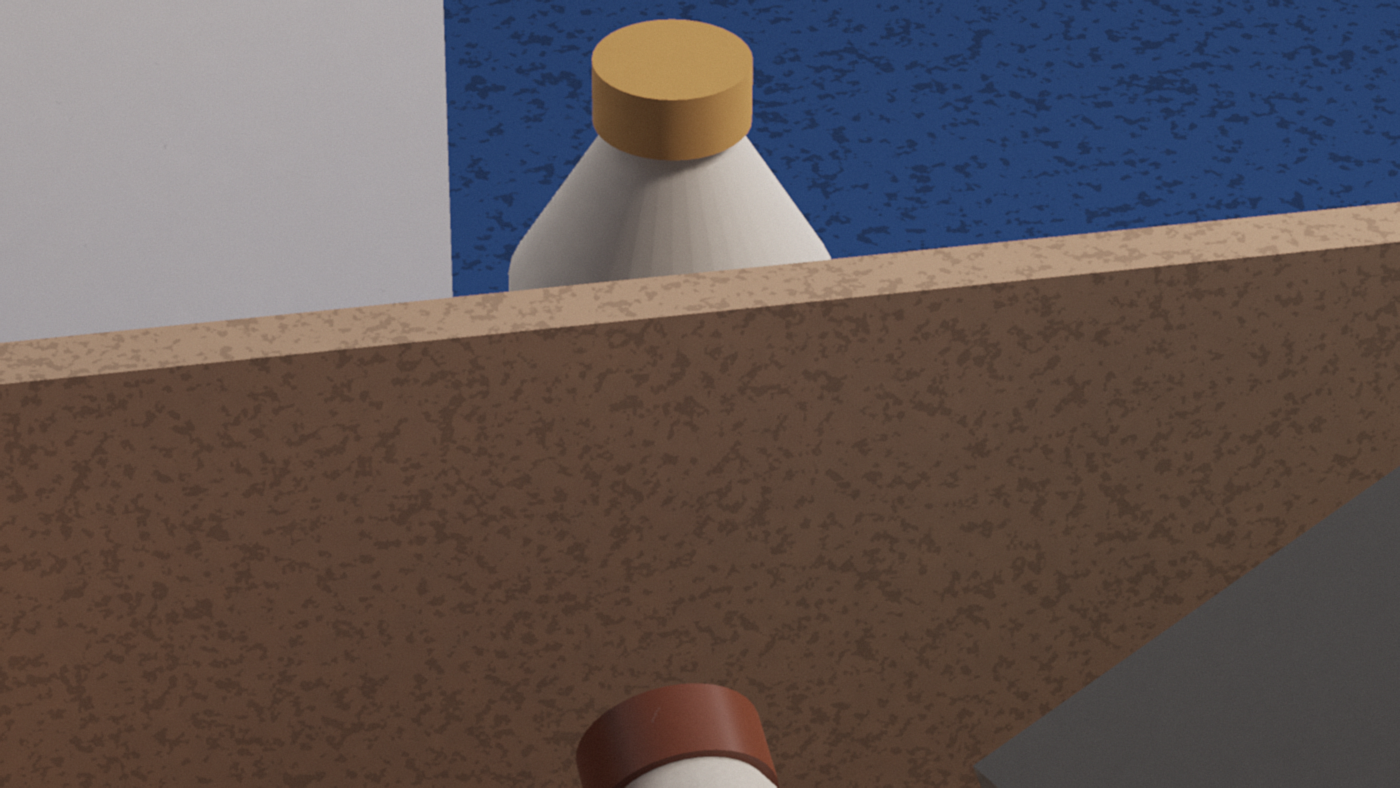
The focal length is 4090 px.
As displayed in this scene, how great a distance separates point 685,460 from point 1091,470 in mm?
72

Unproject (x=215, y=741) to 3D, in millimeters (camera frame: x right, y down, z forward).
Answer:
(-83, 59, 698)

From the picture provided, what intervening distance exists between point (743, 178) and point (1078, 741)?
7.97 inches

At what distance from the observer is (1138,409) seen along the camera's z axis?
696 millimetres

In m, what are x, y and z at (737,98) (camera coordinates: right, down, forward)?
(0.007, -0.055, 0.759)

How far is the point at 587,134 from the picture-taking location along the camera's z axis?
8.220 feet

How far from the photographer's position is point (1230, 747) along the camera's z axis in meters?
0.584

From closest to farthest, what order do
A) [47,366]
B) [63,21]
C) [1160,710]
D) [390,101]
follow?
[1160,710] → [47,366] → [63,21] → [390,101]

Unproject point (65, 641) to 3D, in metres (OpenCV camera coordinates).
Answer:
(-0.105, 0.041, 0.680)

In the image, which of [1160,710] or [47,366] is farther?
[47,366]

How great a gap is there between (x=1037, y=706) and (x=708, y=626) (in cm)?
6.6

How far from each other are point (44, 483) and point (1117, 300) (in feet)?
0.588

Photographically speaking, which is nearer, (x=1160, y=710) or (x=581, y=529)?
(x=1160, y=710)

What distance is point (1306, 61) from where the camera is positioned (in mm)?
2586

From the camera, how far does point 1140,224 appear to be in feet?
7.956

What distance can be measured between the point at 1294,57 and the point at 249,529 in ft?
6.503

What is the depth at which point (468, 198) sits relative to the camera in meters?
2.443

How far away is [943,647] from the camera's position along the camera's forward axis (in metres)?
0.717

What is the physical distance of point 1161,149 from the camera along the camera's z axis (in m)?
2.496

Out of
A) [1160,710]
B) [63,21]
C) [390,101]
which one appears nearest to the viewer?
[1160,710]

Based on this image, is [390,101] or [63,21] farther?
[390,101]

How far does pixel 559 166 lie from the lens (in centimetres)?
247.4

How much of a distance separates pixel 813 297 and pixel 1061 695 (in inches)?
3.98
